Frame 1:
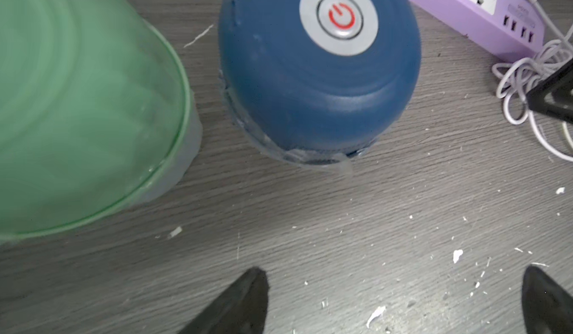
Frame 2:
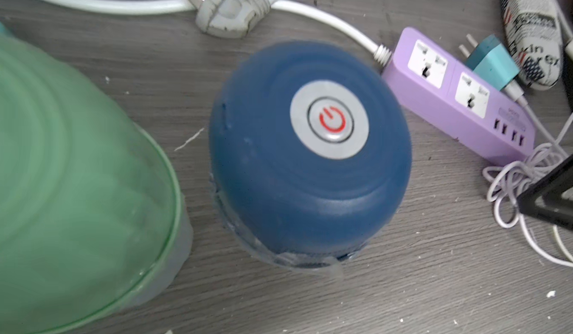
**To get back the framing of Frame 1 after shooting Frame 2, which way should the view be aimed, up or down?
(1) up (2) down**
2

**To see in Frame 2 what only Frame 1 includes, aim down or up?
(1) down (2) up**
1

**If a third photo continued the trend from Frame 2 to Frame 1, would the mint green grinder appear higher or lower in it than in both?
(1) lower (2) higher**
2

